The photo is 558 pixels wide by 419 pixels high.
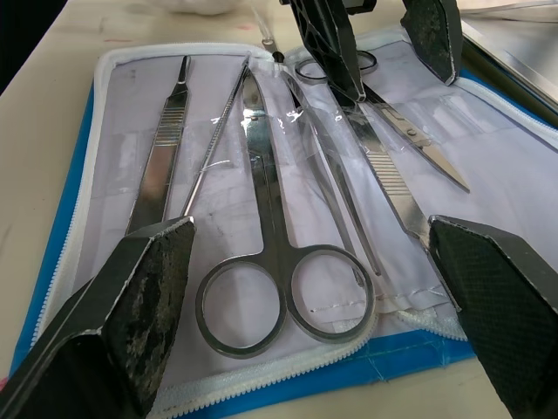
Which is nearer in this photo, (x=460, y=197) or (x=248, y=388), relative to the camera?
(x=248, y=388)

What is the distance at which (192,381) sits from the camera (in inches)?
2.87

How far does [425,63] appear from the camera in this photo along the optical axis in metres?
0.155

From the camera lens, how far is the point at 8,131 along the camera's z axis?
125 mm

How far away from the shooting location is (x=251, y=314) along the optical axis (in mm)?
85

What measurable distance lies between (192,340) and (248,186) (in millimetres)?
49

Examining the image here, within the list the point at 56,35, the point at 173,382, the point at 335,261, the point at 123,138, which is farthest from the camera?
the point at 56,35

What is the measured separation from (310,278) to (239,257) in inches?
0.78

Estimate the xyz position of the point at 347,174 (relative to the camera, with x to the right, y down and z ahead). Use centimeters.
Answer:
(2.2, -1.1, 11.1)

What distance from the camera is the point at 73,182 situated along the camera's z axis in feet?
0.346

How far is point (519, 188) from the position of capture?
0.354 feet

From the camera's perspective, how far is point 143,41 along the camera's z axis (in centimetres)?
18.3

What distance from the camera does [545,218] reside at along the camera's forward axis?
10.0 cm

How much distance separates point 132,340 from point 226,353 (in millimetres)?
23

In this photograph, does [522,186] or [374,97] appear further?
[374,97]

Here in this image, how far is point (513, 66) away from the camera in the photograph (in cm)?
15.7

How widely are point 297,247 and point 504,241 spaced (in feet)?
0.159

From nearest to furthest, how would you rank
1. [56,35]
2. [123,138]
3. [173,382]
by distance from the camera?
[173,382], [123,138], [56,35]

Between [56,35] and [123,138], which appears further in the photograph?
[56,35]

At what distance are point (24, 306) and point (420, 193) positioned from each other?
0.372ft

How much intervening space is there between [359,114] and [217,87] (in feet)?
0.198

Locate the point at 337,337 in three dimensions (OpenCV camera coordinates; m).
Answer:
(0.014, 0.030, 0.079)

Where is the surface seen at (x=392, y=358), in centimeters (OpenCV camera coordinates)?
(2.6, 3.5, 7.8)
